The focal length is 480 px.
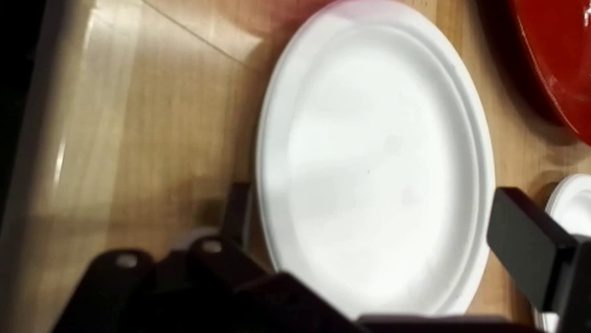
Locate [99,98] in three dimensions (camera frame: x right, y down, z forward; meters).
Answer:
(-0.057, -0.020, 0.138)

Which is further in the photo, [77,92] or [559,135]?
[559,135]

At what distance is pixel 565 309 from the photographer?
0.297 ft

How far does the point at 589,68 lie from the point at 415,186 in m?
0.23

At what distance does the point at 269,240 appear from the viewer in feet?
0.52

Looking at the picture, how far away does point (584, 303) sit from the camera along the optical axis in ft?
0.30

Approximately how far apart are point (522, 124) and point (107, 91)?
0.26 meters

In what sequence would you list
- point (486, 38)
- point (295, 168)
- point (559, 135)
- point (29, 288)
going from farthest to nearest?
point (559, 135) → point (486, 38) → point (295, 168) → point (29, 288)

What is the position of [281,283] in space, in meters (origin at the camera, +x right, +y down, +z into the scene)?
(-0.003, 0.023, 0.095)

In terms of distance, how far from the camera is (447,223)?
0.24m

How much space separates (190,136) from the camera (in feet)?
0.51

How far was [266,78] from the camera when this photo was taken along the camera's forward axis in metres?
0.18

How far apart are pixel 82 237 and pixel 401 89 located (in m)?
0.16

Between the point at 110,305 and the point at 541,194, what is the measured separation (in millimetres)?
298

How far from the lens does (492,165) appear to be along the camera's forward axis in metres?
0.25

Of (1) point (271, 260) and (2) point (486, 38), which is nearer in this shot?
(1) point (271, 260)

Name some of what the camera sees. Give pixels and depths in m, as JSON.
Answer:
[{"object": "smaller-looking white plate", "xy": [586, 211], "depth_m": 0.337}, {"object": "red plate", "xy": [579, 35], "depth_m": 0.373}, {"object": "white oval-looking plate", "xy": [378, 140], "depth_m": 0.217}]

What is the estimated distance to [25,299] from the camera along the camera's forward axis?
0.402ft
